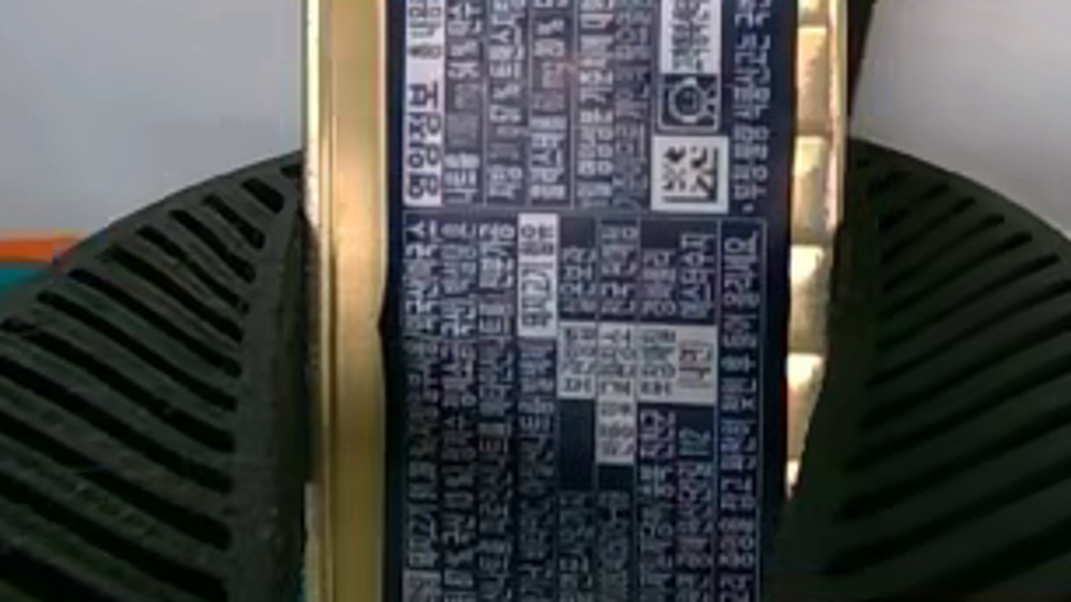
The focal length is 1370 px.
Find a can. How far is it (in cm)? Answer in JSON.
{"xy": [572, 15], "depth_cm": 11.5}
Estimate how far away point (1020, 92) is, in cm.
47.9
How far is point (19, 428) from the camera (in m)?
0.093
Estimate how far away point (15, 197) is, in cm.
66.9
